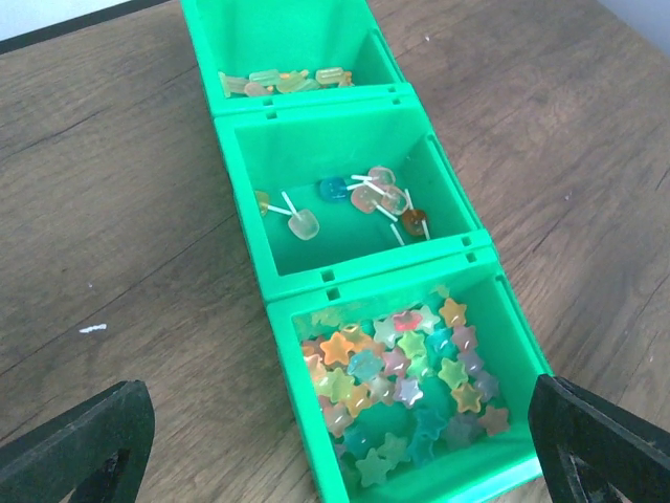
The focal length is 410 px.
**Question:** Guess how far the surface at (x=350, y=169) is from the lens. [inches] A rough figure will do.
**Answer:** around 13in

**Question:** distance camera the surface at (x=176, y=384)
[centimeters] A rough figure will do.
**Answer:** around 25cm

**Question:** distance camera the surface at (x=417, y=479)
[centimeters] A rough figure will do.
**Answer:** around 23cm

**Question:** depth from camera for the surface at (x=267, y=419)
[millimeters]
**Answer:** around 256mm

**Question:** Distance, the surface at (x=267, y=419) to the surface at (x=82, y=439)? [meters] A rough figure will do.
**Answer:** around 0.20m

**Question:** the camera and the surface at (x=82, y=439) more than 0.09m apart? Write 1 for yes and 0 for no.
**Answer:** 0

